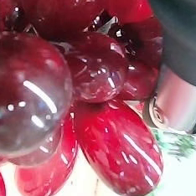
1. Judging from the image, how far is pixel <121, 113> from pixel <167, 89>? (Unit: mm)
about 18 mm
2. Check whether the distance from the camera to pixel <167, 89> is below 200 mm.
yes
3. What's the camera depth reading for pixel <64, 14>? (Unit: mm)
about 74 mm
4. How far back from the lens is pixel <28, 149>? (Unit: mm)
about 65 mm
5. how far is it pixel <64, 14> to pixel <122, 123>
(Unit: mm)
about 39 mm
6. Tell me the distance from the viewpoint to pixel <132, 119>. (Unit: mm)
about 87 mm
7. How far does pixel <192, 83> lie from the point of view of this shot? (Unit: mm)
about 71 mm
